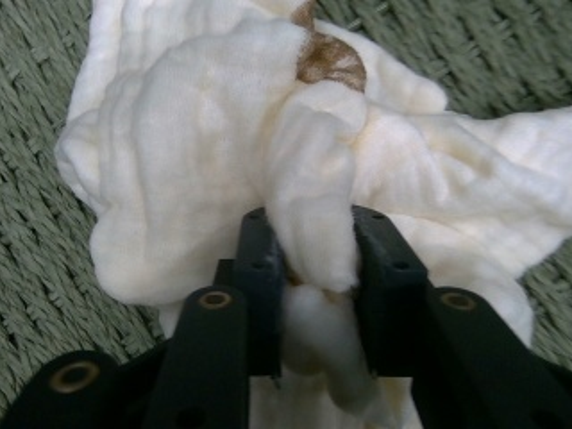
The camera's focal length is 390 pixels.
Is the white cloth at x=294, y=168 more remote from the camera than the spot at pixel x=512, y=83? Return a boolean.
false

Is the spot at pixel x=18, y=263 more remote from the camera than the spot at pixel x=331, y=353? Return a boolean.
true

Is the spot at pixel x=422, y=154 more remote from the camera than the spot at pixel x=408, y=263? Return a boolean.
true

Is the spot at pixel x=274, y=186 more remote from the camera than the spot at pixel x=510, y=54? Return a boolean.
false

